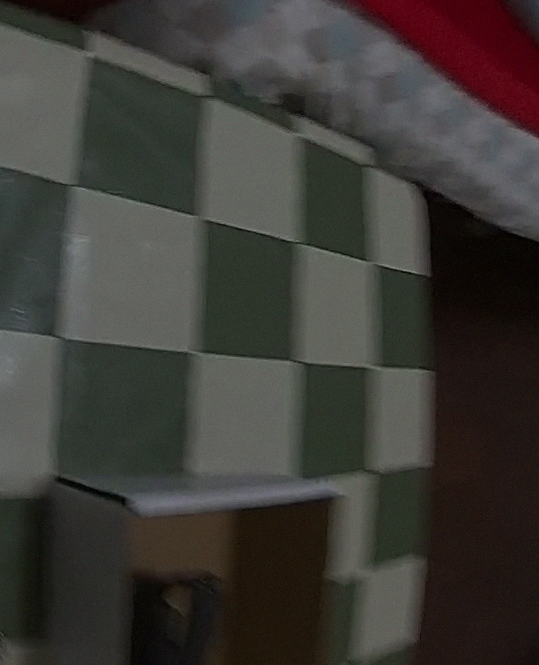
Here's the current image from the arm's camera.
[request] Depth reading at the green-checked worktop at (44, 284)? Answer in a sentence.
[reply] The camera's distance to the green-checked worktop at (44, 284) comes out to 274 mm.
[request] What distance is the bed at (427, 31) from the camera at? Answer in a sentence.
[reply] The distance from the camera to the bed at (427, 31) is 479 mm.
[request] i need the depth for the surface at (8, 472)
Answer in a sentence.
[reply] The surface at (8, 472) lies at roughly 256 mm from the camera.
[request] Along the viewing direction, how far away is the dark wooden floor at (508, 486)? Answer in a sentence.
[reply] Looking through the camera, the dark wooden floor at (508, 486) is about 1602 mm away.
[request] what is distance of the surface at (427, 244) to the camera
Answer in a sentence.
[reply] Looking through the camera, the surface at (427, 244) is about 1359 mm away.
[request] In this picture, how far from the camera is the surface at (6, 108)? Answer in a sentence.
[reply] The estimated depth of the surface at (6, 108) from the camera is 262 mm.
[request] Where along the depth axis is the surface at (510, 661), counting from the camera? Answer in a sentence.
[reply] The surface at (510, 661) is at a depth of 1648 mm.
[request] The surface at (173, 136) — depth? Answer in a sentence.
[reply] Looking through the camera, the surface at (173, 136) is about 333 mm away.
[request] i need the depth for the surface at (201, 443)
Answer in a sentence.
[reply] The surface at (201, 443) is at a depth of 333 mm.
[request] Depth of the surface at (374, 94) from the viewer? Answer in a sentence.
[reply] The picture puts the surface at (374, 94) at a depth of 479 mm.
